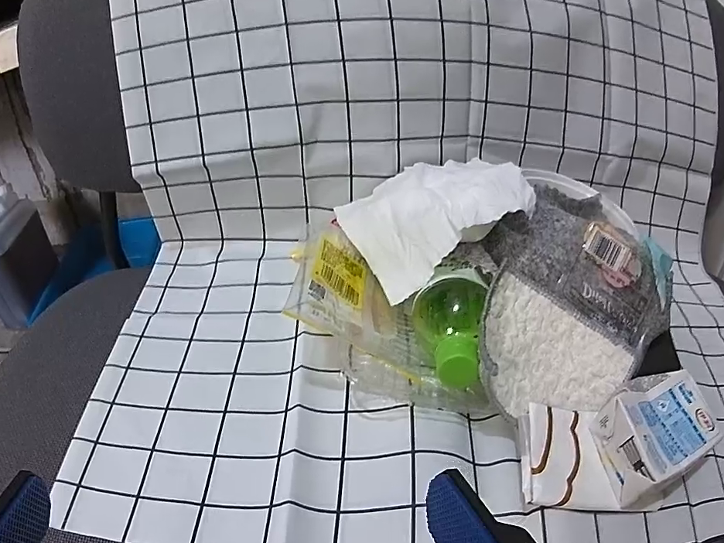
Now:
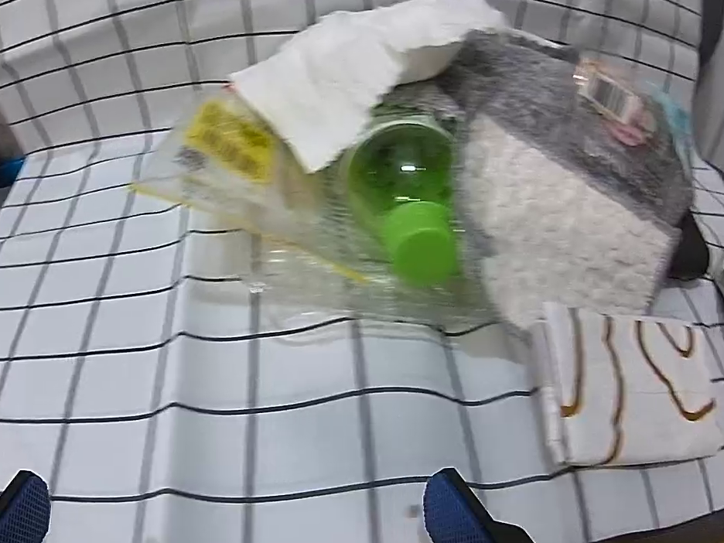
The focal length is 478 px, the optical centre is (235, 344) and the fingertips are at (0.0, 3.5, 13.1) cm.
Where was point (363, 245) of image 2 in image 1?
[421, 356]
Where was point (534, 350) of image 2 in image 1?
[520, 431]
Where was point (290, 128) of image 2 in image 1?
[379, 267]
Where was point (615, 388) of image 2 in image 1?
[573, 458]
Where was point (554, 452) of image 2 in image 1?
[525, 497]
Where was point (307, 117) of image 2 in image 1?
[392, 261]
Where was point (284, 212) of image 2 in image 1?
[373, 332]
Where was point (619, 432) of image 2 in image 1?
[571, 487]
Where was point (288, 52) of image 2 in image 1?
[381, 204]
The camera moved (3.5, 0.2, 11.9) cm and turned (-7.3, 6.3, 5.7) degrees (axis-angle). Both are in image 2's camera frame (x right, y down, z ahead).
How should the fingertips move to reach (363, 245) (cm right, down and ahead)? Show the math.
Same point in image 1: (421, 356)
Lens distortion: too large to triangulate
Estimated depth ≈ 21.5 cm
Right of the camera ≈ 6.0 cm
Down from the camera ≈ -4.6 cm
From the fingertips = (right, down, depth) - fingertips = (6.0, -4.6, 21.5) - (0.0, 3.5, 13.1) = (6.0, -8.1, 8.4) cm
If I closed now, would that point be between the fingertips? no
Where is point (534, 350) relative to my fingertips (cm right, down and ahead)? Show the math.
Same point in image 1: (520, 431)
Lens distortion: too large to triangulate
Estimated depth ≈ 16.8 cm
Right of the camera ≈ 12.2 cm
Down from the camera ≈ 0.2 cm
From the fingertips = (right, down, depth) - fingertips = (12.2, 0.2, 16.8) - (0.0, 3.5, 13.1) = (12.2, -3.3, 3.7) cm
If I closed now, would that point be between the fingertips? no
